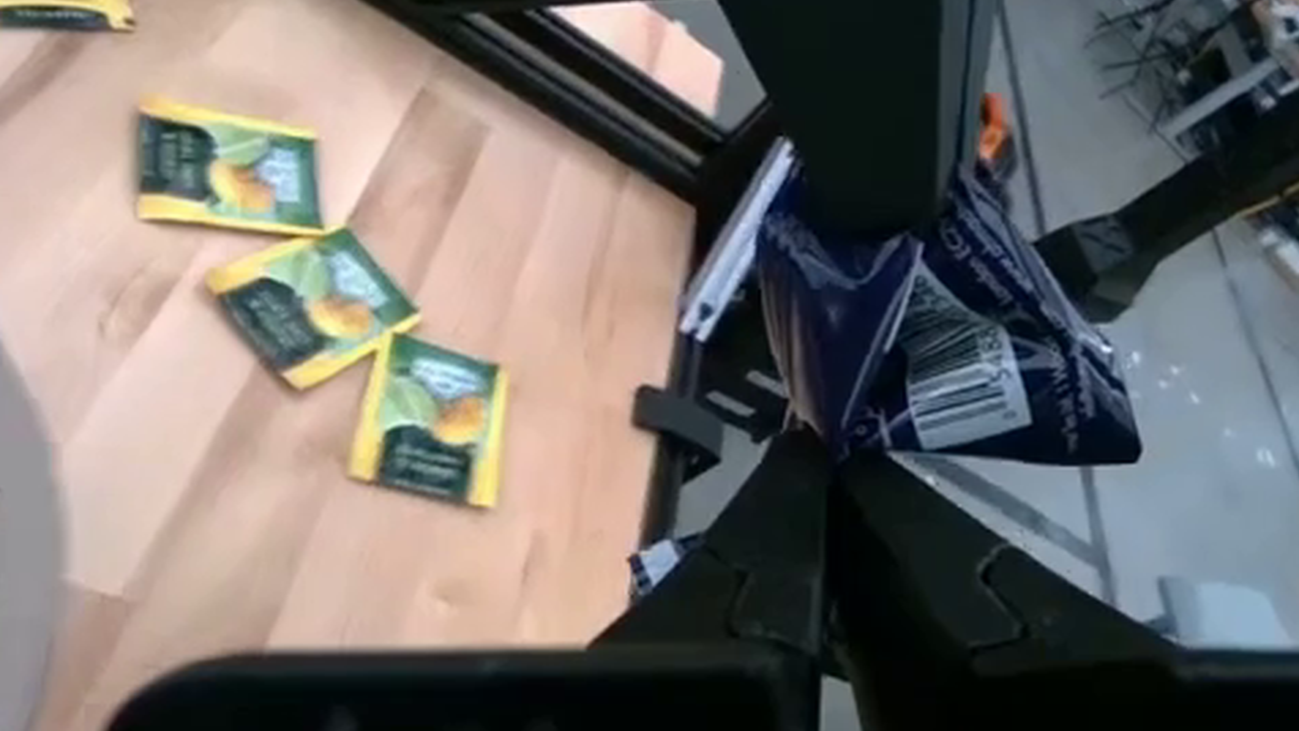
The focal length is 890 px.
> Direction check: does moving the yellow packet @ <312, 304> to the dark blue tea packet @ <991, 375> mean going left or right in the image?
right
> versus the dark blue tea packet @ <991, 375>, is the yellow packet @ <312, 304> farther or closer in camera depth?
farther
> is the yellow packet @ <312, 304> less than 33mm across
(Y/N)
N
